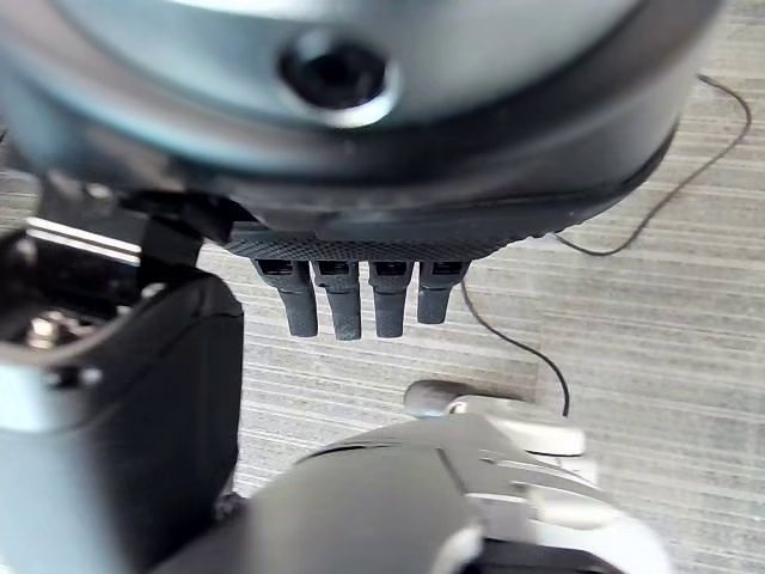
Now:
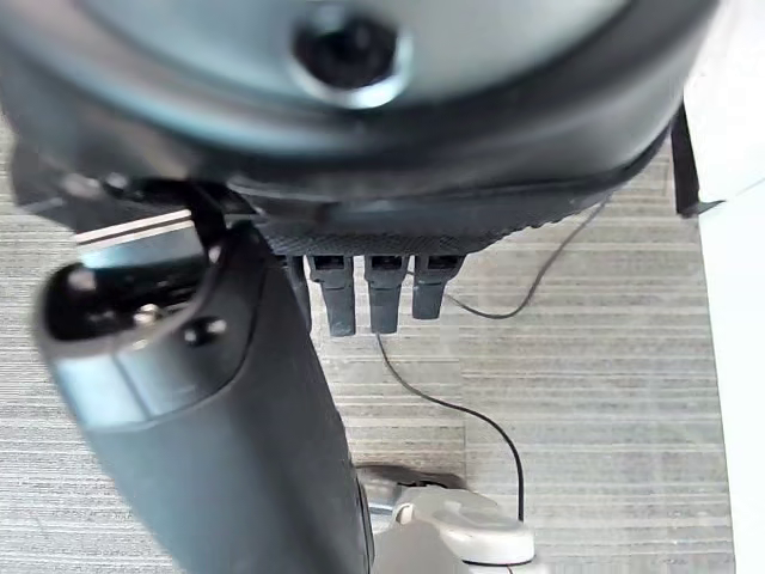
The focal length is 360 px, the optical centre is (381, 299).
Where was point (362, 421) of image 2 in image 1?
[435, 343]
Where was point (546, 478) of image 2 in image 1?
[620, 429]
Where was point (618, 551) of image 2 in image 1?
[688, 515]
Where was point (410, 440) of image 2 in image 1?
[480, 368]
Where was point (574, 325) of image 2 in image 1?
[679, 275]
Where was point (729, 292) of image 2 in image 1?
out of view
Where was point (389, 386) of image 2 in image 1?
[464, 315]
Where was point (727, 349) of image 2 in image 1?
out of view
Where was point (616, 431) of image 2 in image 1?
[709, 392]
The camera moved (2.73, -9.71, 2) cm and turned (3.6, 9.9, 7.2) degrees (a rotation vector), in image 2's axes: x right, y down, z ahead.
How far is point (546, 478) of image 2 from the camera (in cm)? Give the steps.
Match in image 1: (620, 429)
Lens distortion: small
Corrected for the turn = (620, 429) rotated by (-3.6, -9.9, -7.2) degrees = (557, 416)
Shift in y = 416 - 478 = -62 px
Pixels from centre = 416 - 299 = 117 px
Depth = (focal length * move down - pixels from centre * move ahead) / shift = (360 * (-9.71) - 117 * 2) / (-62) = (-3495.6 - 234) / (-62) = -3729.6 / (-62) = 60.2 cm
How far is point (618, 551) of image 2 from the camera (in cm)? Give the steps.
Match in image 1: (688, 515)
Lens distortion: small
Corrected for the turn = (688, 515) rotated by (-3.6, -9.9, -7.2) degrees = (624, 484)
Shift in y = 484 - 551 = -67 px
Pixels from centre = 484 - 299 = 185 px
Depth = (focal length * move down - pixels from centre * move ahead) / shift = (360 * (-9.71) - 185 * 2) / (-67) = (-3495.6 - 370) / (-67) = -3865.6 / (-67) = 57.7 cm
